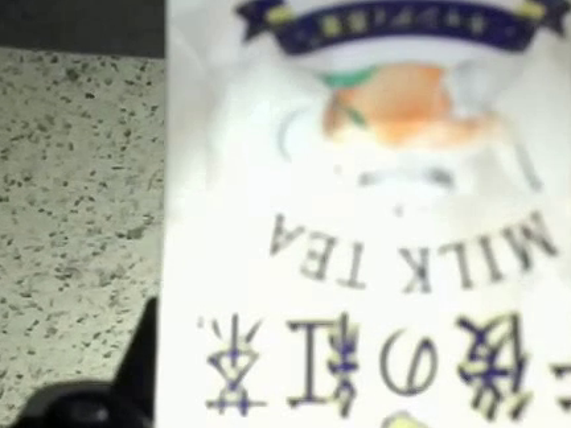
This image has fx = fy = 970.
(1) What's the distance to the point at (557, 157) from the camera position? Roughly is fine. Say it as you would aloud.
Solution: fourteen centimetres
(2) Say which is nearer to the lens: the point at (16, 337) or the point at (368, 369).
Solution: the point at (368, 369)
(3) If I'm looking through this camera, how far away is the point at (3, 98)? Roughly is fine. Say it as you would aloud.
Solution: forty-one centimetres
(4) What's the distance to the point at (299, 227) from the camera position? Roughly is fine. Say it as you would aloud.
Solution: thirteen centimetres
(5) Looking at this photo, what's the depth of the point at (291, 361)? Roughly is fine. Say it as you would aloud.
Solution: thirteen centimetres
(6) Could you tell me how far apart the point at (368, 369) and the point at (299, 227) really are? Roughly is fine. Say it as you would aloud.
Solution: two centimetres
